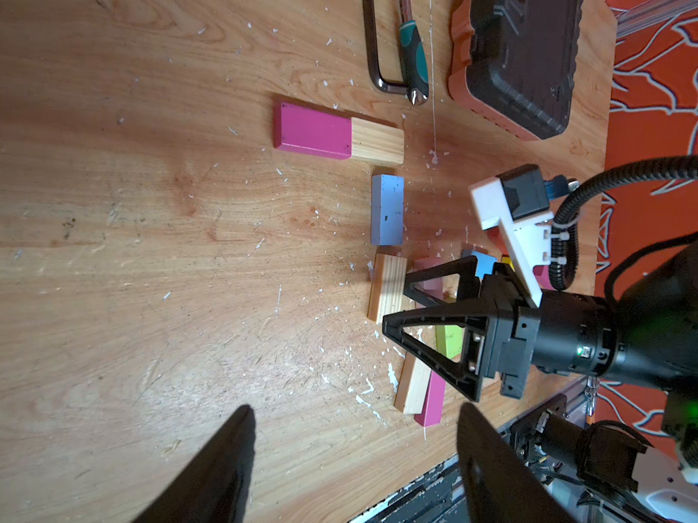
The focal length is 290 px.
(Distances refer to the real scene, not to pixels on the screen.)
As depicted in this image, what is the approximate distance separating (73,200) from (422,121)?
0.928 ft

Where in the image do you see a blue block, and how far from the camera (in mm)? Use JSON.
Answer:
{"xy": [388, 210], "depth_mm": 266}

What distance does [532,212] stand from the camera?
204 mm

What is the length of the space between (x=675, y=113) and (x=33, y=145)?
0.96 m

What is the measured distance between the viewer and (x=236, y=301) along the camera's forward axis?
0.21 m

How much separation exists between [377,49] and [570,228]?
208 mm

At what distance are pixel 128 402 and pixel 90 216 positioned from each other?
0.343ft

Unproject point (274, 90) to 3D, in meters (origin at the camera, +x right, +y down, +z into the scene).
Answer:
(-0.054, -0.116, 0.211)

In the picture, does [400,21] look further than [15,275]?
Yes

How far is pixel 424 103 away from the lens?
27.9cm

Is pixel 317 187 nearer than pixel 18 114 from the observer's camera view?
No

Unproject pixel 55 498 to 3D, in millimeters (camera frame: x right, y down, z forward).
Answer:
(-160, 121, 168)

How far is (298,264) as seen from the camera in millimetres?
234

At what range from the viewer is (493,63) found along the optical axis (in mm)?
271

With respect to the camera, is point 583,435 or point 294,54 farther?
point 583,435

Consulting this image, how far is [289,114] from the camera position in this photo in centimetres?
20.8

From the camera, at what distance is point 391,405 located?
12.14 inches

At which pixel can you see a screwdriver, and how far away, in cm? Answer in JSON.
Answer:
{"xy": [412, 53], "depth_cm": 26.0}

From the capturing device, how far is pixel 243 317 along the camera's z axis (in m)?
0.21
